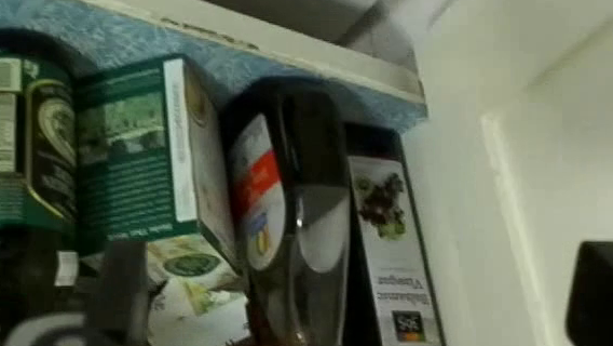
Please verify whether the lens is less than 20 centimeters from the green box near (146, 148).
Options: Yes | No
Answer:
No
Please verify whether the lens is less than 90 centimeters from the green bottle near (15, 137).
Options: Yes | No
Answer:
Yes
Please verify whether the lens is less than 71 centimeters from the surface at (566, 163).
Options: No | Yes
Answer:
Yes
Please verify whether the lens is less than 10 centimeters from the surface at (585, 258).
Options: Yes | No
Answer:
No
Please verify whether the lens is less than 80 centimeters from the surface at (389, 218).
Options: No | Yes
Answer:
Yes
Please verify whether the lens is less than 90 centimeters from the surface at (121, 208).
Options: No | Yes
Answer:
Yes
